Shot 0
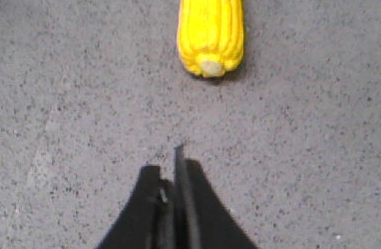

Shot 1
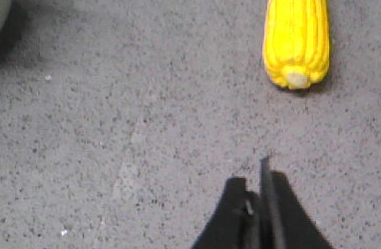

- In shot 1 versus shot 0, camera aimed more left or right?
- left
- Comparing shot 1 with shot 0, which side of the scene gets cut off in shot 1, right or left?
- right
